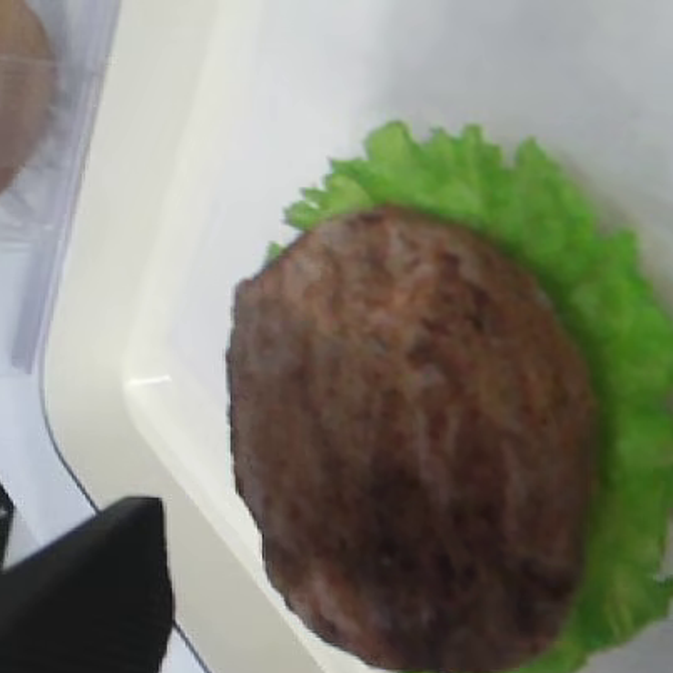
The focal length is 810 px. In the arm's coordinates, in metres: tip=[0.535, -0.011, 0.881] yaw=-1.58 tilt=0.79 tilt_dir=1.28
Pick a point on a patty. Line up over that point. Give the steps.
Patty: at (406, 443)
Where the gripper would land: (512, 514)
Offset right in the picture ~ -0.018 m
Offset up in the picture ~ 0.011 m
Picture right, in the arm's axes = (cos(yaw), sin(yaw)) = (cos(-1.58), sin(-1.58)) = (-0.009, -1.000)
Picture up, in the arm's axes = (-sin(yaw), cos(yaw)) = (1.000, -0.009)
Move = offset right * picture right + offset up * picture up = -0.018 * (-0.009, -1.000) + 0.011 * (1.000, -0.009) = (0.011, 0.018) m
Target = tip + move = (0.535, -0.011) + (0.011, 0.018) = (0.546, 0.007) m
Length of the move = sqrt(0.011**2 + 0.018**2) = 0.021 m
Lined up already (within 0.02 m)? 0.021 >= 0.02, so no
